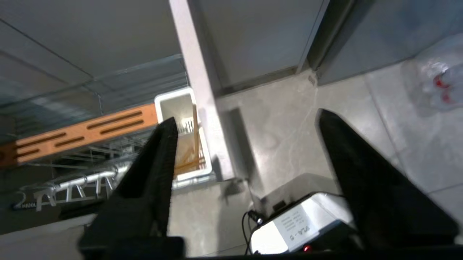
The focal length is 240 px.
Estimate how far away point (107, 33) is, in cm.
49.7
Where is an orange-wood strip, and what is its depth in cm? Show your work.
Position in the image: (127, 121)
Edge pixels: (74, 124), (80, 146)
Apparent span = sqrt((80 - 74)**2 + (146 - 124)**2) = 23 px
True span ~ 4.5 cm
Depth = focal length * true span / apparent span = 240 * 4.5 / 23 = 47.0 cm
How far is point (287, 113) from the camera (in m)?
0.972
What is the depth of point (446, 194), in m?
0.888
